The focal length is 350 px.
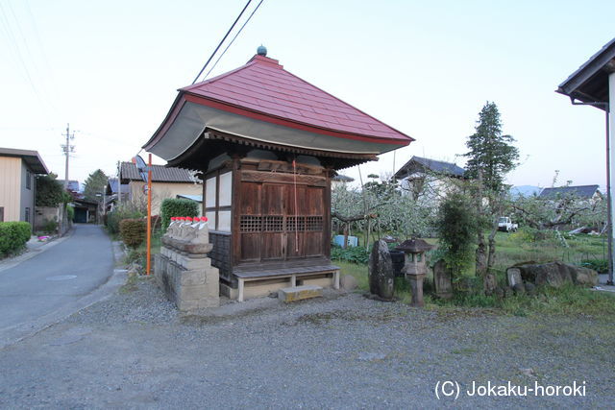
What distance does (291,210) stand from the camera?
24.1 ft

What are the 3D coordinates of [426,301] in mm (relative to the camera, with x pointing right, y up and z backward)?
(2247, -1820, -6691)

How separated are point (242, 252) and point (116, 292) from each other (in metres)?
3.53

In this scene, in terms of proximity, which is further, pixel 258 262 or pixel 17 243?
pixel 17 243

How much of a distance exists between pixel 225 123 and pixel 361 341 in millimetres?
3847

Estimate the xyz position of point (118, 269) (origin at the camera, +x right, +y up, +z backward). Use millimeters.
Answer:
(-6433, -2193, -12039)

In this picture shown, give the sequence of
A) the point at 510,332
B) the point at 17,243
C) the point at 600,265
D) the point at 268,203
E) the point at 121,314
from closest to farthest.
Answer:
the point at 510,332 < the point at 121,314 < the point at 268,203 < the point at 600,265 < the point at 17,243

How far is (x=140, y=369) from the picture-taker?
3752 millimetres

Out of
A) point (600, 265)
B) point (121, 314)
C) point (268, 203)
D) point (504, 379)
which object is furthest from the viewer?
point (600, 265)

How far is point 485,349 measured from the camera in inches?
166

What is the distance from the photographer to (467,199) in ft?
22.2

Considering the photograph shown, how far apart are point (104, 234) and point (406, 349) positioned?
97.9ft

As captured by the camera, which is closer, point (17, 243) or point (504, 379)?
point (504, 379)

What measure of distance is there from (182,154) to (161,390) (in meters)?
5.14

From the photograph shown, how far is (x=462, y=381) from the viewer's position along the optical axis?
11.1 ft

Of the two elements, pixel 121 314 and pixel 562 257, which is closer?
pixel 121 314

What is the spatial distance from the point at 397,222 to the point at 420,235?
3.34 ft

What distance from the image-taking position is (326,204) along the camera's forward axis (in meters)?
7.86

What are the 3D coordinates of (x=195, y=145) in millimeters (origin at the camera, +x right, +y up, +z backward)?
(-2086, 1110, -6586)

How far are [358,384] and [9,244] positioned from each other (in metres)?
16.0

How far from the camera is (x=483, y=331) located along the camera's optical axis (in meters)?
4.88

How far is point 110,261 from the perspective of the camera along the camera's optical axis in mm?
14086

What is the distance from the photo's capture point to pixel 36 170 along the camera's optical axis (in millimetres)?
24000
